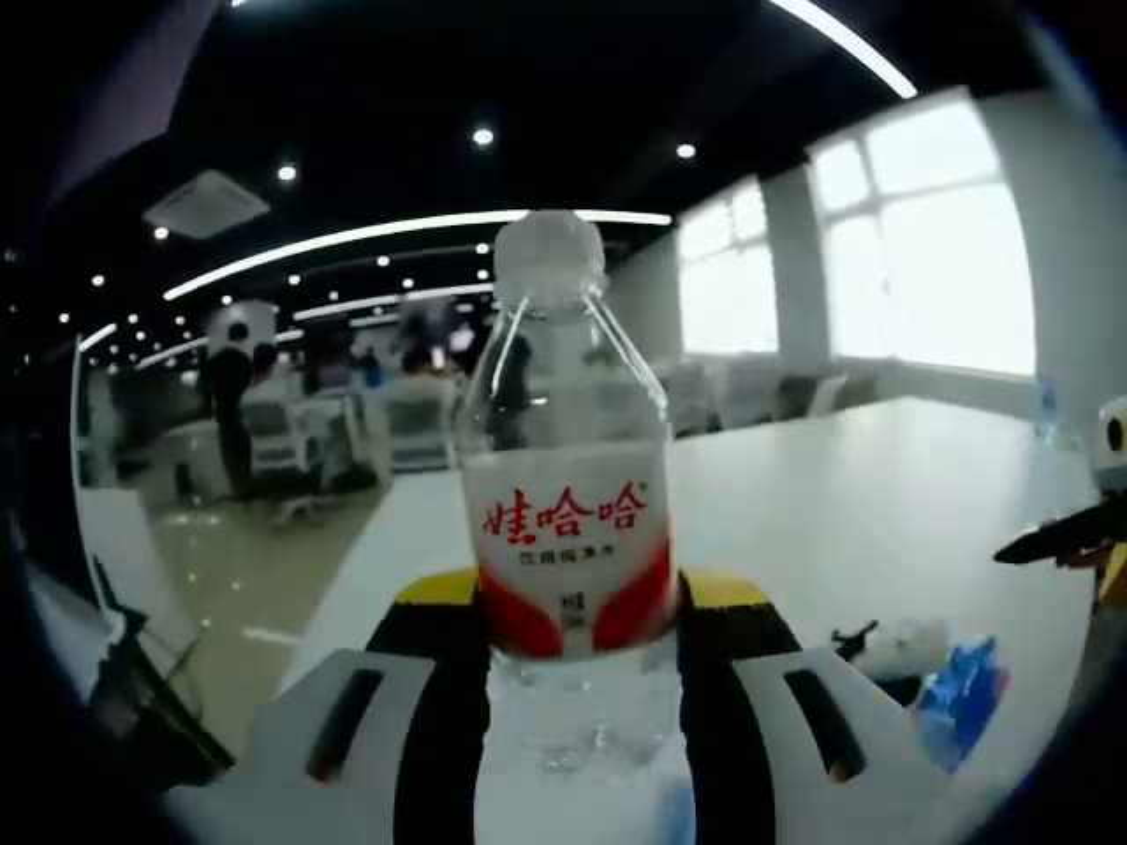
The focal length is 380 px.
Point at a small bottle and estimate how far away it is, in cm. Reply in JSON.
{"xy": [560, 418], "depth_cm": 7.9}
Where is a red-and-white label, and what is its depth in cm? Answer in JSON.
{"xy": [569, 523], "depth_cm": 7.5}
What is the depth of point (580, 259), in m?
0.091
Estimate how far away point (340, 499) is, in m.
2.747
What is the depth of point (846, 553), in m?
0.416
